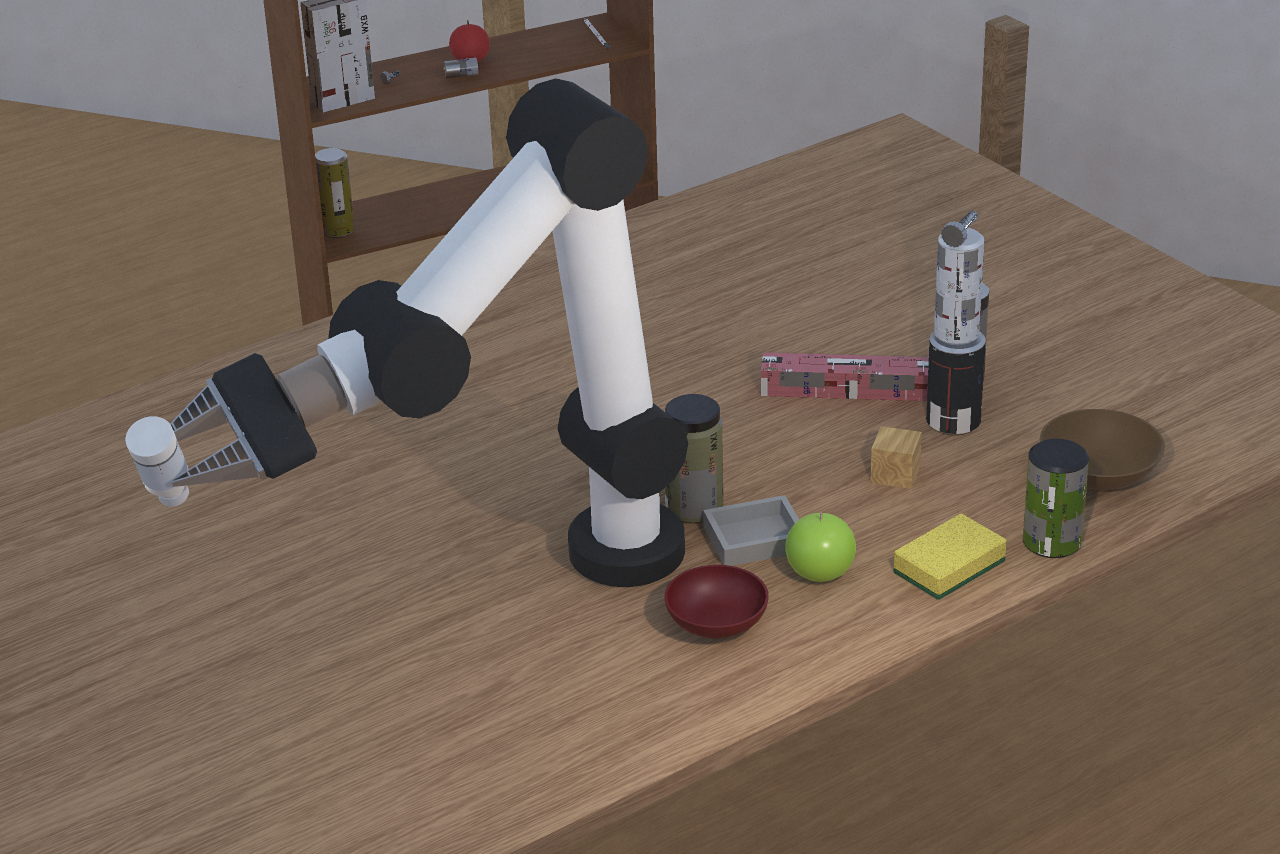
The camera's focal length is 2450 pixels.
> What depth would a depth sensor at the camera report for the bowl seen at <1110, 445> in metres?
2.90 m
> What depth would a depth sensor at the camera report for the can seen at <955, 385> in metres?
2.90 m
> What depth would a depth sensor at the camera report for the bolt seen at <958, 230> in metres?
2.79 m
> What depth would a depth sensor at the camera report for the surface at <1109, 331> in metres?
3.14 m
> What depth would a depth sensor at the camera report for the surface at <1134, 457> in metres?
2.88 m
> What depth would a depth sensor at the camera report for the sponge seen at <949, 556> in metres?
2.69 m
